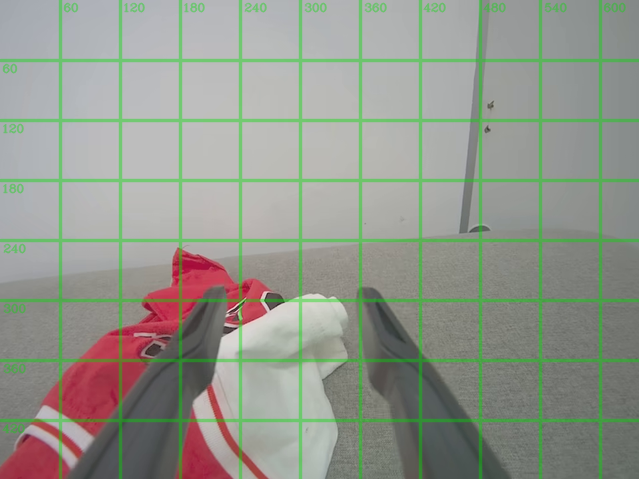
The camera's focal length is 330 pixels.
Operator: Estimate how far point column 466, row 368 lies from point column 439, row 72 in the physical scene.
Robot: 0.427 m
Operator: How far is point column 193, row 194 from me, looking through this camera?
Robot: 0.567 m
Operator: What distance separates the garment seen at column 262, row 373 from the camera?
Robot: 0.183 m
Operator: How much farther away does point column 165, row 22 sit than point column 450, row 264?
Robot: 0.089 m
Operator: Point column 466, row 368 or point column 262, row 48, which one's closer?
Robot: point column 466, row 368
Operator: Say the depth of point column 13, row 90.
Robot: 0.481 m
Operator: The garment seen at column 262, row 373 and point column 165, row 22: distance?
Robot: 0.509 m
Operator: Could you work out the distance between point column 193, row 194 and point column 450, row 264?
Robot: 0.429 m
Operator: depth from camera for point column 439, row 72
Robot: 0.494 m
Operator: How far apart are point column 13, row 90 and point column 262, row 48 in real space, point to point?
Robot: 0.423 m
